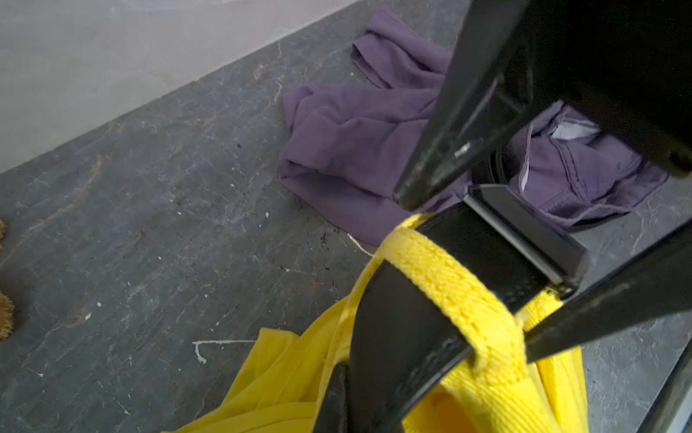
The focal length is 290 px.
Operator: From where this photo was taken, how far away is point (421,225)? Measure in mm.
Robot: 90 millimeters
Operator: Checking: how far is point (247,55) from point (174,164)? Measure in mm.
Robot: 240 millimeters
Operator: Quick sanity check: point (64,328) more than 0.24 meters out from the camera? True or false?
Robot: true
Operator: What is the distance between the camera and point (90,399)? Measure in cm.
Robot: 29.6 centimeters
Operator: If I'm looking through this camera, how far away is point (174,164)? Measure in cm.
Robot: 42.5 centimeters
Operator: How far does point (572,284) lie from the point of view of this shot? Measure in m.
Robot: 0.070 meters
